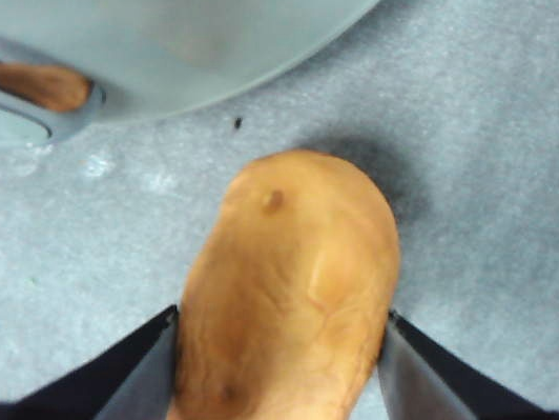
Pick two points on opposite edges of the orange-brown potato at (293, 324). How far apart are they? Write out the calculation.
Real span ≈ 4.9 cm
Endpoints: (182, 298), (381, 345)
Span in the image = sqrt((381 - 182)^2 + (345 - 298)^2) = 204 px
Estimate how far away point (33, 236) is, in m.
0.180
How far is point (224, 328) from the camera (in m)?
0.104
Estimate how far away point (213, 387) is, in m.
0.103
